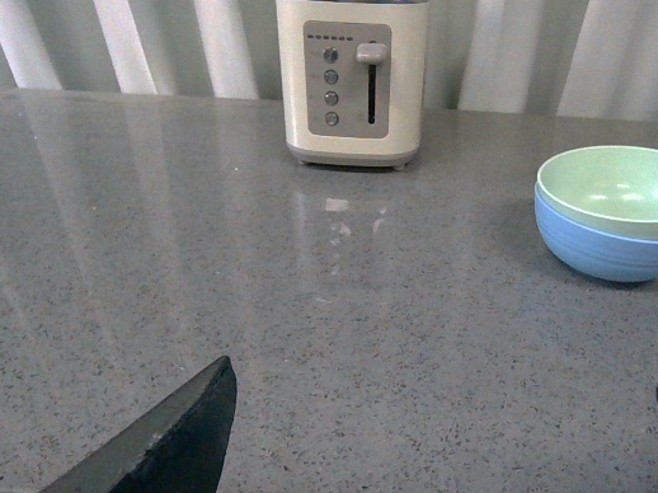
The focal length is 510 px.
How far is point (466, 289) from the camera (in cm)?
37.8
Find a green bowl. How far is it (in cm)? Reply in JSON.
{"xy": [630, 191], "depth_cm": 44.2}
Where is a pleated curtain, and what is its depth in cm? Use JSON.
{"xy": [560, 33], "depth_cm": 74.5}
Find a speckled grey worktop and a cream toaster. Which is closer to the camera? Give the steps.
Speckled grey worktop: pixel (370, 351), depth ~ 31.7 cm
Cream toaster: pixel (353, 69), depth ~ 48.7 cm
Comparison: 31.7 < 48.7
Closer to the camera: speckled grey worktop
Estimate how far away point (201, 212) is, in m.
0.47
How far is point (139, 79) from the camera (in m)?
0.79
